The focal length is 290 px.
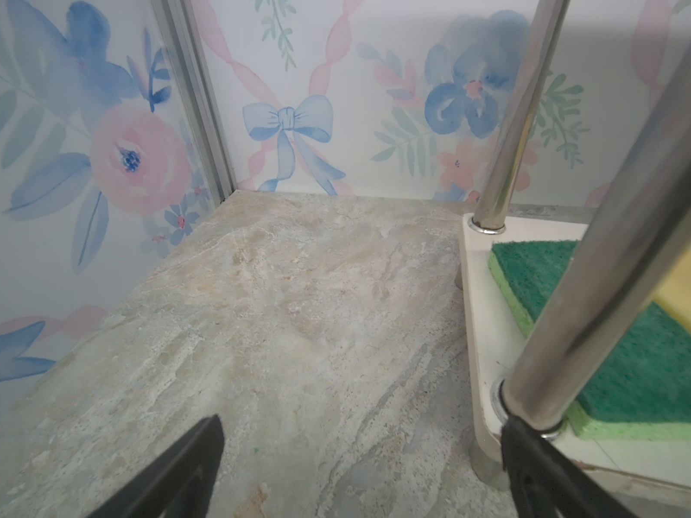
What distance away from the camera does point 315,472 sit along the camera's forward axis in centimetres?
17.1

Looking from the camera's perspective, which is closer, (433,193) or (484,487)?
(484,487)

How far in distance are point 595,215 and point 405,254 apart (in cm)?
26.0

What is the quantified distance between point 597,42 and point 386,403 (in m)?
0.46

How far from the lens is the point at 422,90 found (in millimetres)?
403

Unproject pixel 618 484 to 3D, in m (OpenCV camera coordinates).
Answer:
(0.110, 0.085, 0.108)

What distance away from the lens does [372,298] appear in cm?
28.2

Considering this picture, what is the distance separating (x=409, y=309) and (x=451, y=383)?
0.07 m

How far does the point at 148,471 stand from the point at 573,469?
10.2 centimetres

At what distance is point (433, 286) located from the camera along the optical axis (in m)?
0.29

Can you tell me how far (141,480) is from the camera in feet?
0.22

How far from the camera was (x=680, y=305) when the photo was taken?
14.3cm

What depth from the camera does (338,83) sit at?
418mm

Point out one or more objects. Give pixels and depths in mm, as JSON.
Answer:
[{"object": "dark green sponge", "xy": [653, 372], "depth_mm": 116}, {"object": "blurred chrome leg", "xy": [644, 225], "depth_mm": 65}]

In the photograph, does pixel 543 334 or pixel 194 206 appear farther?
pixel 194 206

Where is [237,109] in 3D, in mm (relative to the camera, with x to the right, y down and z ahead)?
(-165, -214, 462)

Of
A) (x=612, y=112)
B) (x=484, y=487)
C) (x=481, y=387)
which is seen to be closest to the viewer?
(x=481, y=387)

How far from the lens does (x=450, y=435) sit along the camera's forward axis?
0.594 ft
